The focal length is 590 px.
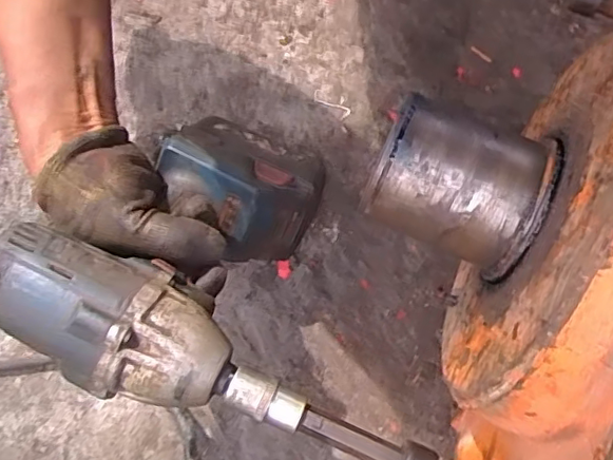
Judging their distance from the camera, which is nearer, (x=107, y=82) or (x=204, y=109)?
(x=107, y=82)

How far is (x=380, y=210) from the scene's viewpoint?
0.314 meters

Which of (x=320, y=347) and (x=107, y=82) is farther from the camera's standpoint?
(x=320, y=347)

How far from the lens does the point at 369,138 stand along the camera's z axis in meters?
0.532

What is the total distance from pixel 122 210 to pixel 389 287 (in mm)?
261

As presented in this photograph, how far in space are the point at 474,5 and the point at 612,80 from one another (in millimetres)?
318

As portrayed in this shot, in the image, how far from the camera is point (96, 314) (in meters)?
0.281

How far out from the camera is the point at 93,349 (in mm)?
286

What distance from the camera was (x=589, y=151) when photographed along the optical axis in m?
0.267

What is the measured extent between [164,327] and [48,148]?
0.143 meters

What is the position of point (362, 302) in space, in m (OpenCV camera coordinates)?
(0.047, 0.060, 0.510)

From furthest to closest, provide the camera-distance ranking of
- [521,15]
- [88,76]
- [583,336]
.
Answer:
[521,15]
[88,76]
[583,336]

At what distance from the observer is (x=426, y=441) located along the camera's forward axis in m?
0.491

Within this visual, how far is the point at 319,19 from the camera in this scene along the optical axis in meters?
0.548

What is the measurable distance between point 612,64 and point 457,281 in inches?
6.73

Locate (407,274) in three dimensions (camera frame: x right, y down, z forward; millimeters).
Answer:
(87, 38, 516)

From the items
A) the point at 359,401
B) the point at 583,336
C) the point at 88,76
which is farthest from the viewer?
the point at 359,401

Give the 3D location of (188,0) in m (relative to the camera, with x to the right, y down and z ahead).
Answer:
(-0.113, -0.220, 0.547)

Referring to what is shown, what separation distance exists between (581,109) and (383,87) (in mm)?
260

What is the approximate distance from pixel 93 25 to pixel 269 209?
6.75 inches

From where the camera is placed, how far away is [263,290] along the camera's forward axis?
20.02 inches

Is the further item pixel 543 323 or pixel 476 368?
pixel 476 368

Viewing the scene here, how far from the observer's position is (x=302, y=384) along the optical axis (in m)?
0.498
